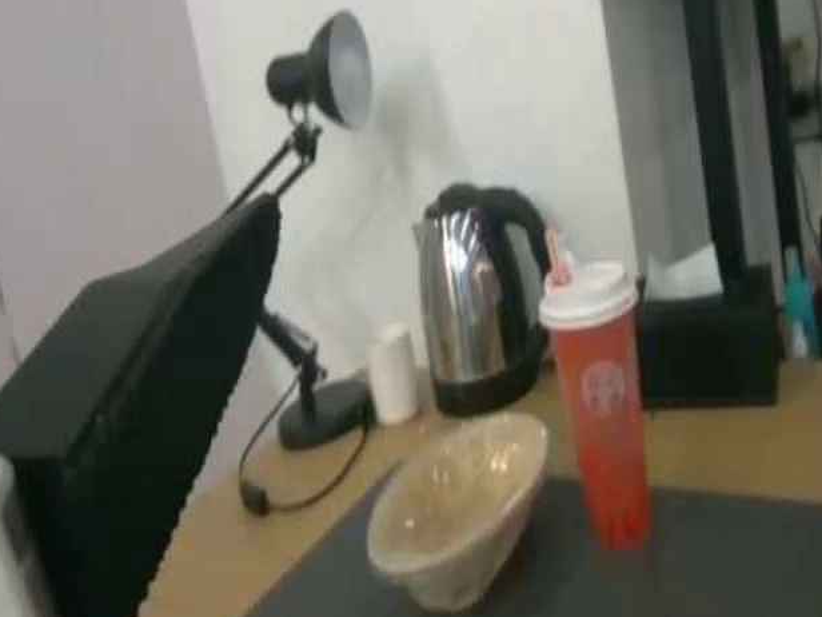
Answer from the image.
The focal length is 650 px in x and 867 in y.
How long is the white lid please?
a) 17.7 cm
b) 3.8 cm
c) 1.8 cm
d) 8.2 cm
d

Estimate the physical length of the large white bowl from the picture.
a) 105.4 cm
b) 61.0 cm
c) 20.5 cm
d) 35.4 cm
c

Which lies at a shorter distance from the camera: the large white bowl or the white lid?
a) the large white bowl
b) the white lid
b

